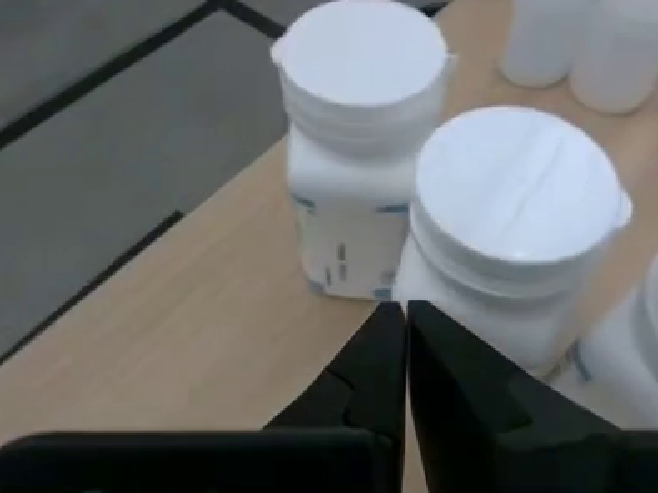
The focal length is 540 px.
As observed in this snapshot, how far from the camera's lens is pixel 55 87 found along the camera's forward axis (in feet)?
5.271

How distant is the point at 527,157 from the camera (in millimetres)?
107

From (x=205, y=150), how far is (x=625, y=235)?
1.355 meters

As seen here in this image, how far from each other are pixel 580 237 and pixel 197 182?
1.359 m

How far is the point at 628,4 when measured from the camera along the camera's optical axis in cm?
18.3

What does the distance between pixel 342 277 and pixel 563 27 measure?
0.438ft

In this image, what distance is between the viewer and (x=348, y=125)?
0.121 metres

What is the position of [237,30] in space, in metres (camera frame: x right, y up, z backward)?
(-0.289, 0.683, -1.701)

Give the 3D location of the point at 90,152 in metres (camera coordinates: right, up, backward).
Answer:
(-0.637, 0.253, -1.463)

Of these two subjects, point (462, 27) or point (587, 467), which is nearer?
point (587, 467)

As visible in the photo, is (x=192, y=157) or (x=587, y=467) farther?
(x=192, y=157)

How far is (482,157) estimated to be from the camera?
0.108 m

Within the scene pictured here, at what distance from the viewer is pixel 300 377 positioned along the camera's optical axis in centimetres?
16.7

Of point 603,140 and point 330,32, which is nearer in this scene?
point 330,32

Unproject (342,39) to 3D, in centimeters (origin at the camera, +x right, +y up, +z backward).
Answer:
(0.3, 5.0, -12.8)

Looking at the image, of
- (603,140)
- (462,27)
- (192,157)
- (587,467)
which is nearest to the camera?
(587,467)

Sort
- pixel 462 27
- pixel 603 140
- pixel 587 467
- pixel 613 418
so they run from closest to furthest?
pixel 587 467
pixel 613 418
pixel 603 140
pixel 462 27

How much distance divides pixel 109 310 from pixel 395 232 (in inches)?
4.04

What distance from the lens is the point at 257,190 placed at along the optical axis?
0.208m

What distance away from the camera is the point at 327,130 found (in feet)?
0.409

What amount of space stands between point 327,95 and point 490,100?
13.1 cm

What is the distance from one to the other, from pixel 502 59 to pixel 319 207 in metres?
0.138

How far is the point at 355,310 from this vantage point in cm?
17.8
